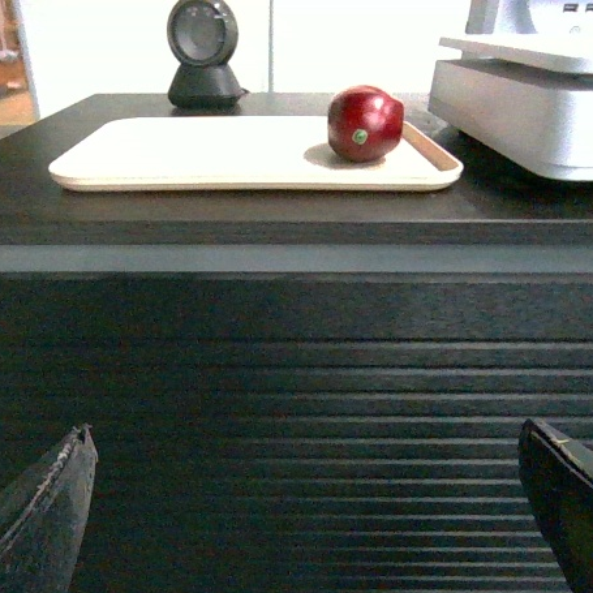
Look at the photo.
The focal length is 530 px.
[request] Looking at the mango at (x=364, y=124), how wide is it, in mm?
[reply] Best guess: 60 mm.
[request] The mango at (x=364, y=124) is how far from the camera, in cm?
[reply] 40.2 cm from the camera.
